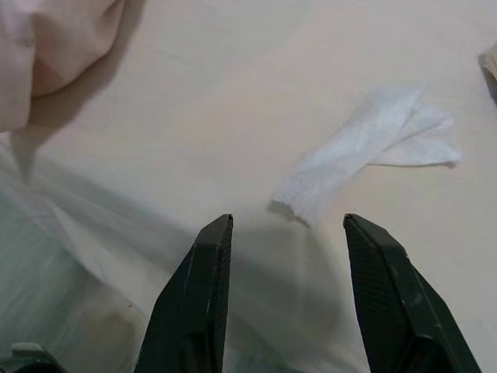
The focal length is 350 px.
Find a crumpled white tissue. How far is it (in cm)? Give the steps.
Location: (365, 149)
Opposite edges: (280, 184), (446, 114)
Apparent size = √((446 - 280)² + (184 - 114)²) = 180 px
True size ≈ 10.3 cm
Depth = focal length × true size / apparent size = 350 × 10.3 / 180 = 20.0 cm
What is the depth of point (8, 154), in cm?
27.8
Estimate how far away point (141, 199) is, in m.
0.22
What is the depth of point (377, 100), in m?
0.21
